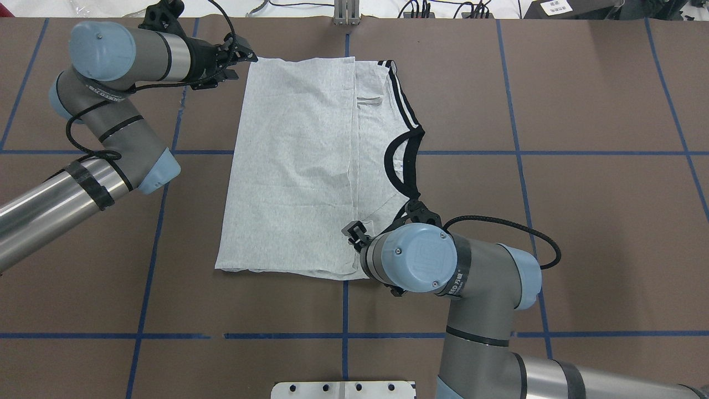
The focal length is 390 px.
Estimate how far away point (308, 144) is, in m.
0.899
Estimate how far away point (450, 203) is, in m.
0.858
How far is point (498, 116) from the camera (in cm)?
93.9
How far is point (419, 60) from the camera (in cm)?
99.0
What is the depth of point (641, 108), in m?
0.945
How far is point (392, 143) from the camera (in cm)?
90.0
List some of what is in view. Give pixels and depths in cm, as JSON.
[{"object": "aluminium frame post", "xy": [345, 12], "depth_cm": 99.2}]
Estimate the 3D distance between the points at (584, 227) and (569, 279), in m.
0.124
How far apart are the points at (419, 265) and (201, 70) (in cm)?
49.8
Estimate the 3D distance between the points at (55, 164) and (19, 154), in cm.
9.3
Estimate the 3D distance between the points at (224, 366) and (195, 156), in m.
0.459
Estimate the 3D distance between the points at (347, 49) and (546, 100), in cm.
51.6
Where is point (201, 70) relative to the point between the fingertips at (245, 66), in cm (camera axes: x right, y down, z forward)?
-3.1, 5.8, -15.1
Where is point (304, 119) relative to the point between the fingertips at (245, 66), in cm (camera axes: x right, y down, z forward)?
10.9, 8.6, 11.9
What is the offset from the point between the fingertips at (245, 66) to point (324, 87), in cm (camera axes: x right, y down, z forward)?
15.4, 0.5, 13.4
